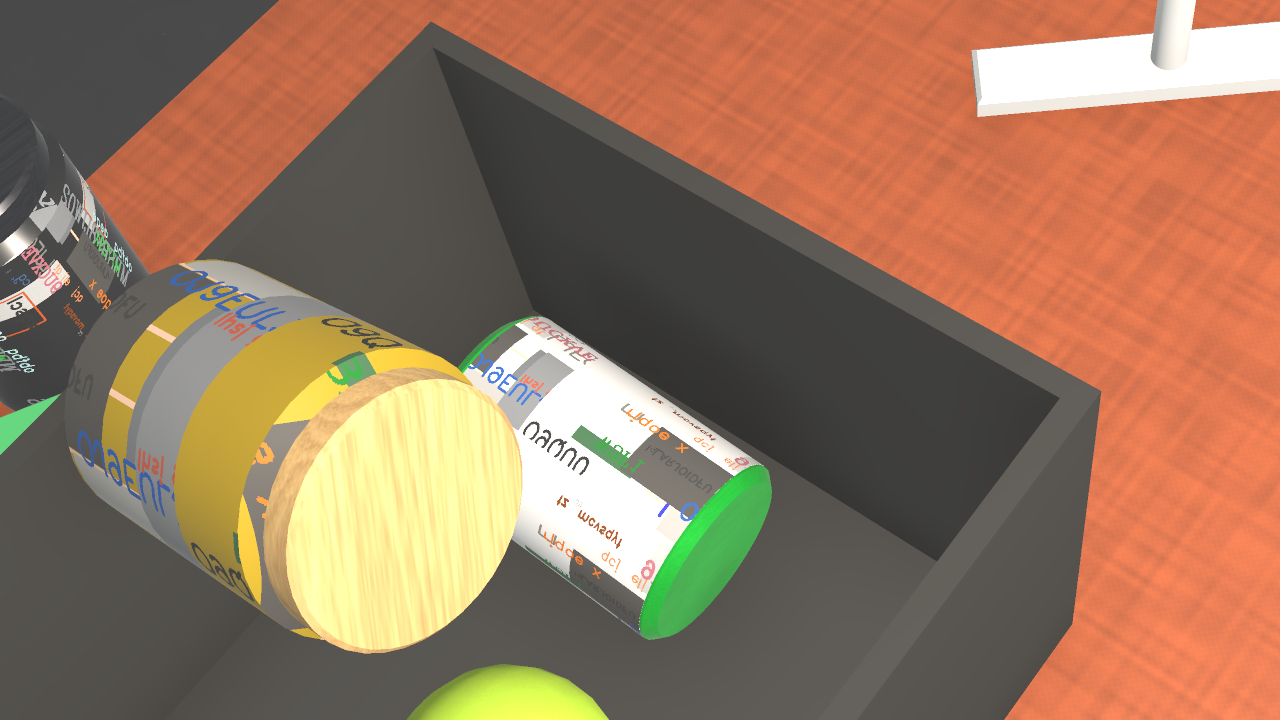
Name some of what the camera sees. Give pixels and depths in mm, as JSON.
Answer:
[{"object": "jar", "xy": [295, 453], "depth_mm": 481}]

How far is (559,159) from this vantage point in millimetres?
617

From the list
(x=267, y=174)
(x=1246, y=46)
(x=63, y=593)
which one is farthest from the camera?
(x=267, y=174)

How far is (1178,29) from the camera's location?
73.6 centimetres

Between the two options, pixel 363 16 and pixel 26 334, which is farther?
pixel 363 16

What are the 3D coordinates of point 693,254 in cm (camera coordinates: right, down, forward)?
(1.8, -3.5, 60.3)

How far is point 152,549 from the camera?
62.8cm

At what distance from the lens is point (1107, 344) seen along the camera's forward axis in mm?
710

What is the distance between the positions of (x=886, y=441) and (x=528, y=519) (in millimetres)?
128

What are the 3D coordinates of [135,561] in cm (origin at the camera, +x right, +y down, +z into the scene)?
(-17.3, 6.9, 62.4)

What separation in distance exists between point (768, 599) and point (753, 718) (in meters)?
0.046

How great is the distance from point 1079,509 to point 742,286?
128mm

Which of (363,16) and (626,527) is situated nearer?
(626,527)

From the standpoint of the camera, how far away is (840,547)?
2.233ft

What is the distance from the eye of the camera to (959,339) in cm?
52.6

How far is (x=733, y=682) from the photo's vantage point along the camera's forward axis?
0.660 meters

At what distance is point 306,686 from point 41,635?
114 mm

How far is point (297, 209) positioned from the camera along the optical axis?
60.0 centimetres
